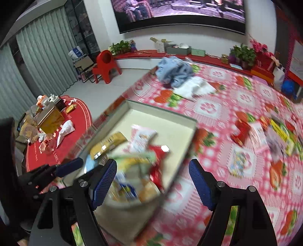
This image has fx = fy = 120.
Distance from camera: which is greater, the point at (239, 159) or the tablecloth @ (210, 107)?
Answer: the tablecloth @ (210, 107)
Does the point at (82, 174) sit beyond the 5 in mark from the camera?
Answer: yes
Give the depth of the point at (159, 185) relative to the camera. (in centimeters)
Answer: 19.3 cm
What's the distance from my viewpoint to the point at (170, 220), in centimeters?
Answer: 16.2 cm
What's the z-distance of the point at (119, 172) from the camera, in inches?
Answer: 6.7 in
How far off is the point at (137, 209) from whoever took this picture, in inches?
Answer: 7.1 in
